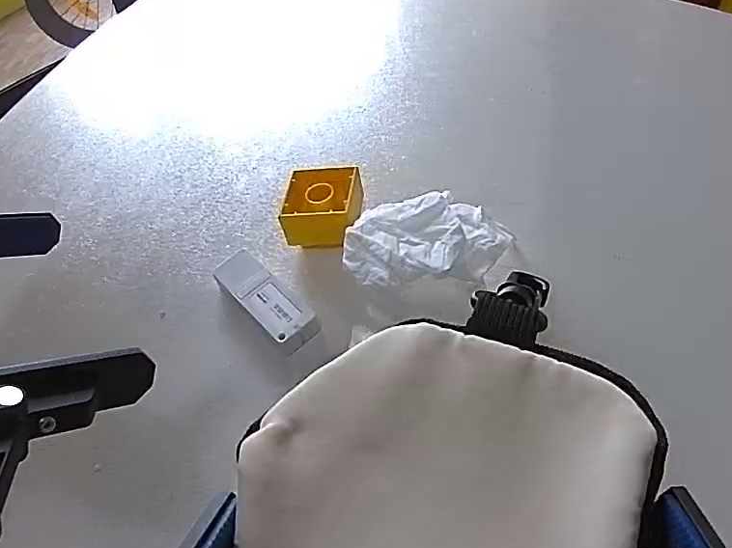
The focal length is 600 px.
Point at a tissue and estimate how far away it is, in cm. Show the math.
Pixel: (428, 235)
Opposite edges: (344, 242), (511, 233)
Apparent size = sqrt((511 - 344)^2 + (242 - 233)^2) = 167 px
Actual size: about 6.6 cm
Distance = focal length * actual size / apparent size = 600 * 6.6 / 167 = 23.7 cm
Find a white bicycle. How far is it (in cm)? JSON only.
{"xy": [69, 5], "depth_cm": 115.6}
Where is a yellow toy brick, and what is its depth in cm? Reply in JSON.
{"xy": [321, 201], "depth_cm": 25.8}
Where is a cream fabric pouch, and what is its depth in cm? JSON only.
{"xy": [444, 502], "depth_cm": 10.6}
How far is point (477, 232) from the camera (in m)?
0.225
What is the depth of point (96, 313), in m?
0.251
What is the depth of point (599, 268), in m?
0.247
